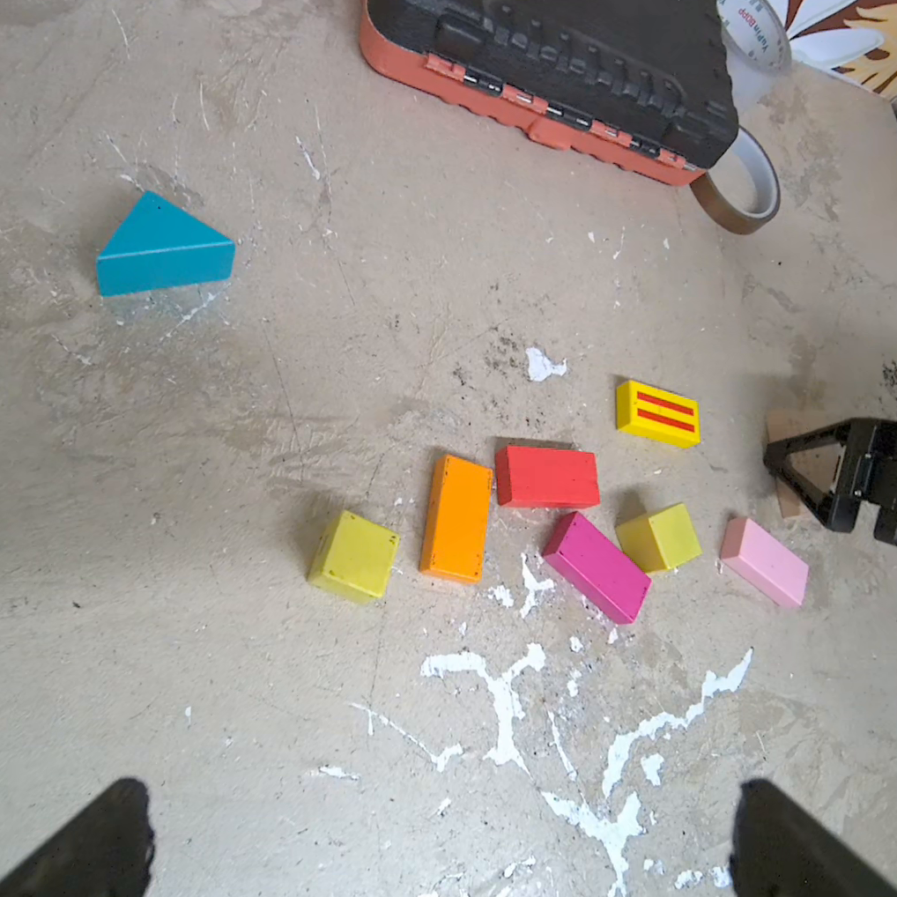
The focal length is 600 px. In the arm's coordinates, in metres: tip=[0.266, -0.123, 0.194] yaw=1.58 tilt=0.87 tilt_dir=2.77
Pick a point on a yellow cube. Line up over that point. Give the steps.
Yellow cube: at (359, 547)
Where the gripper would land: (259, 741)
Gap right in the picture ≈ 0.031 m
Gap up in the picture ≈ 0.075 m
Picture right, in the arm's axes = (cos(yaw), sin(yaw)) = (cos(1.58), sin(1.58)) = (-0.009, 1.000)
Picture up, in the arm's axes = (-sin(yaw), cos(yaw)) = (-1.000, -0.009)
Move = gap right × picture right + gap up × picture up = 0.031 × (-0.009, 1.000) + 0.075 × (-1.000, -0.009) = (-0.075, 0.030) m
Target = tip + move = (0.266, -0.123) + (-0.075, 0.030) = (0.191, -0.093) m
Length of the move = √((-0.075)² + 0.030²) = 0.081 m
Lined up already (within 0.02 m)? 0.081 ≥ 0.02, so no
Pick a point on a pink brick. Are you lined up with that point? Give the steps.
Pink brick: at (582, 555)
Where the gripper would land: (259, 741)
Gap right in the picture ≈ 0.163 m
Gap up in the picture ≈ 0.086 m
Picture right, in the arm's axes = (cos(yaw), sin(yaw)) = (cos(1.58), sin(1.58)) = (-0.009, 1.000)
Picture up, in the arm's axes = (-sin(yaw), cos(yaw)) = (-1.000, -0.009)
Move = gap right × picture right + gap up × picture up = 0.163 × (-0.009, 1.000) + 0.086 × (-1.000, -0.009) = (-0.087, 0.162) m
Target = tip + move = (0.266, -0.123) + (-0.087, 0.162) = (0.179, 0.039) m
Length of the move = √((-0.087)² + 0.162²) = 0.184 m
Lined up (within 0.02 m)? 0.184 ≥ 0.02, so no
